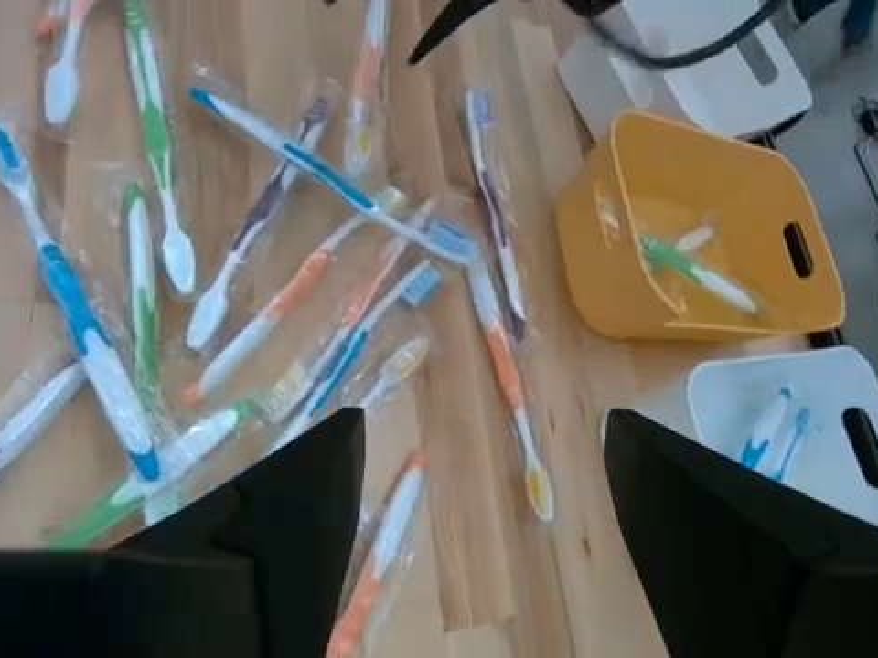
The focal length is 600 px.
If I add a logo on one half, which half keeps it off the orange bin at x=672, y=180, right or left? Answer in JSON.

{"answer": "left"}

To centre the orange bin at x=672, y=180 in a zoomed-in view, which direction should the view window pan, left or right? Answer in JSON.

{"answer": "right"}

